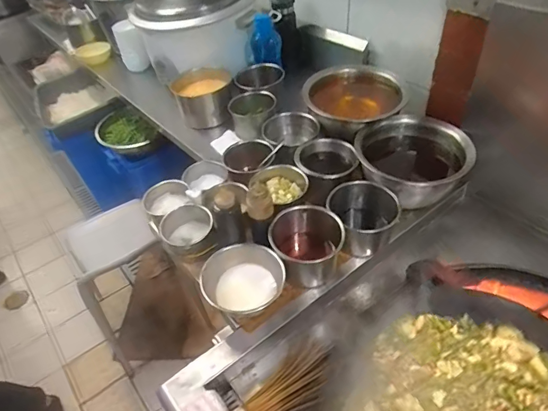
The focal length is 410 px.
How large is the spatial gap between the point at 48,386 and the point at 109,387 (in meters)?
0.243

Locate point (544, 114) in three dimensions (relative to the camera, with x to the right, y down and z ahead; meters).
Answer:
(0.650, -0.221, 1.046)

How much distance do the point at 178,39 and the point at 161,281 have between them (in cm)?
104.1

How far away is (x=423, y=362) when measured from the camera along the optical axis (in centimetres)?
67.2

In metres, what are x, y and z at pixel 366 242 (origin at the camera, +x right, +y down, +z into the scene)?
(0.212, 0.085, 0.971)

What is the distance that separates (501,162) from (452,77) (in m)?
0.257

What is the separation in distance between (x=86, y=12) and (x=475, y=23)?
4.959 feet

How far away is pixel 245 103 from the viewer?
121.3 cm

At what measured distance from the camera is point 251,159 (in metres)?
1.158

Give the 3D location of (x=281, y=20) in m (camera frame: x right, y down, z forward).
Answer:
(0.023, -0.589, 1.324)

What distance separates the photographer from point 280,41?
1351 millimetres

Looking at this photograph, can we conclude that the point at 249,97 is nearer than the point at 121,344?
Yes

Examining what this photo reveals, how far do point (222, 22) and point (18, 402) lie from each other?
54.44 inches

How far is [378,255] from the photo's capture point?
3.218 feet

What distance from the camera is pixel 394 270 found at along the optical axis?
3.251ft

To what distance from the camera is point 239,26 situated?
137.0 cm

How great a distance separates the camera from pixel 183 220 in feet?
3.326

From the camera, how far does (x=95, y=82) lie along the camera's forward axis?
184.2cm

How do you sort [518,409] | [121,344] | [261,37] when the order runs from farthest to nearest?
[121,344] > [261,37] > [518,409]

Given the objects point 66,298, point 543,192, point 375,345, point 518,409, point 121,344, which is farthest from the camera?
point 66,298

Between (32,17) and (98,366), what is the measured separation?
5.910 feet

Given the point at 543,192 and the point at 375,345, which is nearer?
the point at 375,345

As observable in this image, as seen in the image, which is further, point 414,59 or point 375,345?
point 414,59
